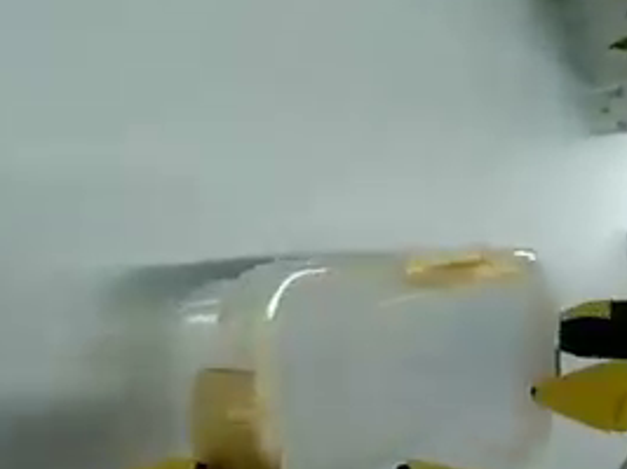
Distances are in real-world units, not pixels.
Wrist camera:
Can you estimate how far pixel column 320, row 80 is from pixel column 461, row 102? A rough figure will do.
Best guess: 134 mm.
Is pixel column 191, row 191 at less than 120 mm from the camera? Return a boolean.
false
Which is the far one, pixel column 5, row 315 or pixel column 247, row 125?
I think pixel column 247, row 125.
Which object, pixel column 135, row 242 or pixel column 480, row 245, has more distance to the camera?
Pixel column 480, row 245, by depth.
